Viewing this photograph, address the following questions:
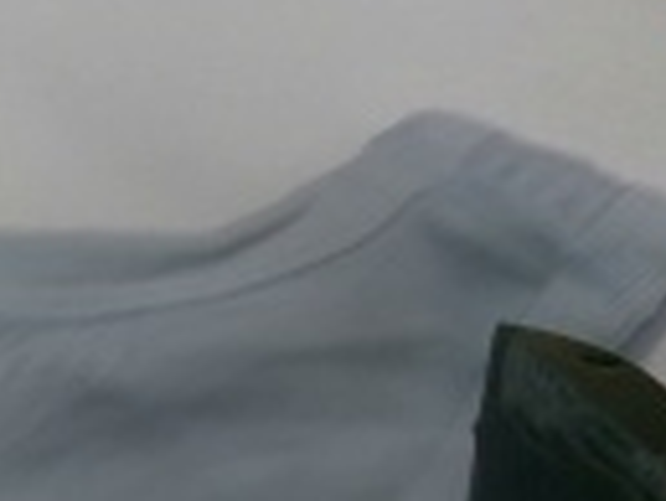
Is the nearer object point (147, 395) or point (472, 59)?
point (147, 395)

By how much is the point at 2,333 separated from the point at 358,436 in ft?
0.22

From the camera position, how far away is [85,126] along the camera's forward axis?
231mm

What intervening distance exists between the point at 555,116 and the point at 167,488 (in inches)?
4.46

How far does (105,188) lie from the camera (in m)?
0.22

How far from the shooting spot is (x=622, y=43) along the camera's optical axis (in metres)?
0.26

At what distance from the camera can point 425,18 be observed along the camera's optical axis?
25.5 centimetres

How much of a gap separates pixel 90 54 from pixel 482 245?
0.10 m

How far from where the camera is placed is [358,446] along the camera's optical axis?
0.618ft

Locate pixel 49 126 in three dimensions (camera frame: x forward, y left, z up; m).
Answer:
(0.231, 0.059, 0.026)

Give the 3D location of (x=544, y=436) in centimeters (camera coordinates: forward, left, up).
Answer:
(9.5, -1.6, -1.5)

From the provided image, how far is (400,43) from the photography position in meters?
0.25

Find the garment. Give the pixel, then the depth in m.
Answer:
(234, 482), 0.183 m

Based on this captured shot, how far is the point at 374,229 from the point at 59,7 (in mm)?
94

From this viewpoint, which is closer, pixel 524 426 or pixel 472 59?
pixel 524 426

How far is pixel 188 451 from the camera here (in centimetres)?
18.5

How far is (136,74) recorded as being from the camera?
24.0 centimetres
